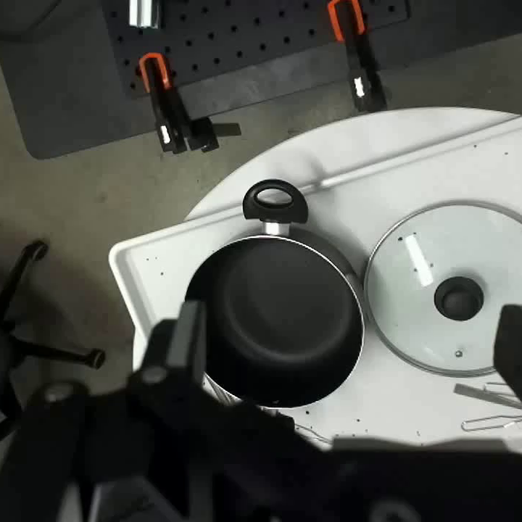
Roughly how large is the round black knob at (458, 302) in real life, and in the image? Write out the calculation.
Physical span: about 5.5 cm
Endpoints: (458, 276), (458, 320)
Span in pixels = 320 - 276 = 44 px
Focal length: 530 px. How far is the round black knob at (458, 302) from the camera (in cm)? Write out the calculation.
Distance = focal length * physical span / span in pixels = 530 * 5.5 / 44 = 66.2 cm
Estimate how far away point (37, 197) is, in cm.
188.2
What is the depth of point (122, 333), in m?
1.966
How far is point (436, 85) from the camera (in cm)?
134.4
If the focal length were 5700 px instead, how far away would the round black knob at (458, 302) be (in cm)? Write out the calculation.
Distance = focal length * physical span / span in pixels = 5700 * 5.5 / 44 = 712.5 cm
